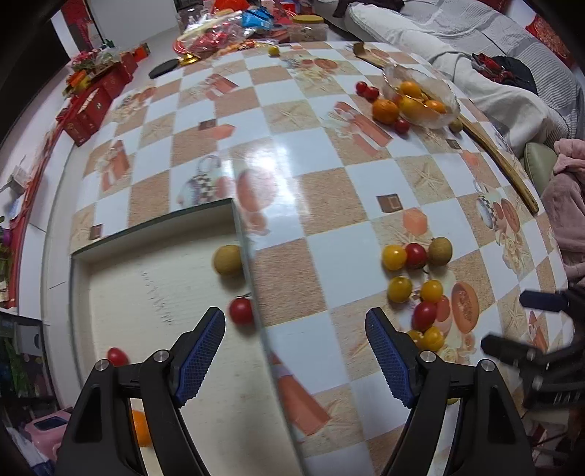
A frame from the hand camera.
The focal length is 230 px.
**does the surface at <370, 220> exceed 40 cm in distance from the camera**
no

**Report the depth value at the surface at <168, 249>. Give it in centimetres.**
19.3

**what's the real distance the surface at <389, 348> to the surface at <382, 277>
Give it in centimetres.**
11.6

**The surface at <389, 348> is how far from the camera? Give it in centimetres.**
8.0

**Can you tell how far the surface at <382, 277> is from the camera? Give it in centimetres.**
18.8

